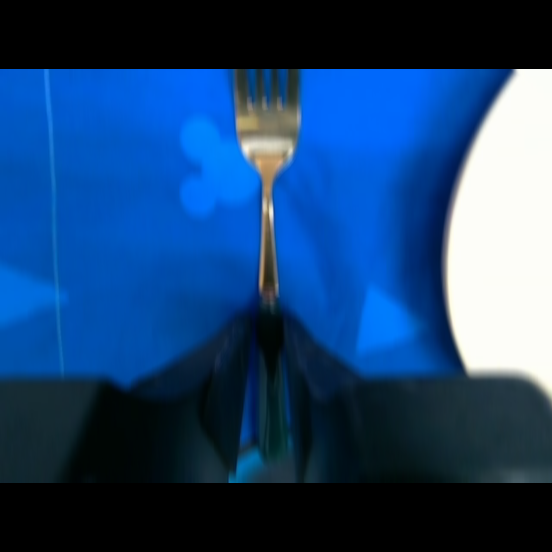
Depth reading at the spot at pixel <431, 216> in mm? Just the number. 142
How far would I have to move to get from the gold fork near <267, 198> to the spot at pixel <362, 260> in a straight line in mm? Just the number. 48
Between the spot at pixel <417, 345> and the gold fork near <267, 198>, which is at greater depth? spot at pixel <417, 345>
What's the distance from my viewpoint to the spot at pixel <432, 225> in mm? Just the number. 143
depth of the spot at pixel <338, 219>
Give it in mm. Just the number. 140
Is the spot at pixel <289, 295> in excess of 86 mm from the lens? yes
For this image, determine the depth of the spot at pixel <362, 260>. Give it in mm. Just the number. 145
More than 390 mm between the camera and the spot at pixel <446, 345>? no
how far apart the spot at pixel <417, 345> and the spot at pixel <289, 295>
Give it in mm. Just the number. 65
